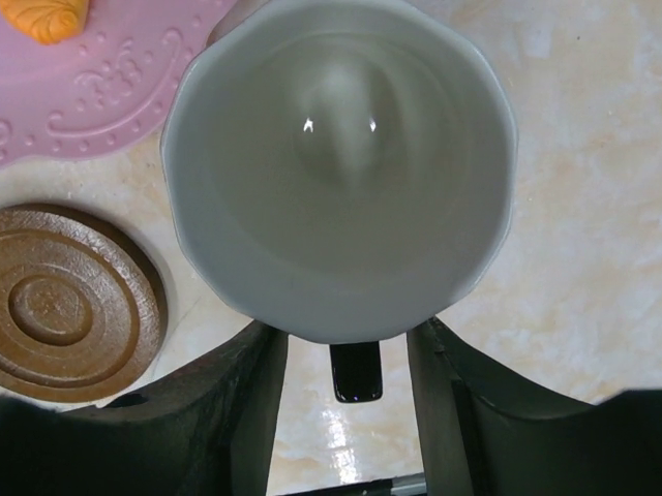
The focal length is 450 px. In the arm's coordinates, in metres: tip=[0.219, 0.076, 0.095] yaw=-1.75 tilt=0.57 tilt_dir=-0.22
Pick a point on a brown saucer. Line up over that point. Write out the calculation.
Brown saucer: pixel (49, 295)
Where the gripper would land: (349, 312)
Error right in the image ≈ -0.152 m
Error up in the image ≈ -0.025 m (as if seen from straight overhead; perspective puts the point's pixel above the landing spot)
Image right, in the arm's axes = (cos(yaw), sin(yaw)) = (cos(-1.75), sin(-1.75)) = (-0.178, -0.984)
Image up, in the arm's axes = (-sin(yaw), cos(yaw)) = (0.984, -0.178)
Move = error right × image right + error up × image up = -0.152 × (-0.178, -0.984) + (-0.025) × (0.984, -0.178) = (0.002, 0.154) m
New position = tip + move = (0.219, 0.076) + (0.002, 0.154) = (0.221, 0.230) m
Distance to move = √(0.002² + 0.154²) = 0.154 m
Lined up to begin with (within 0.02 m)? 0.154 ≥ 0.02, so no
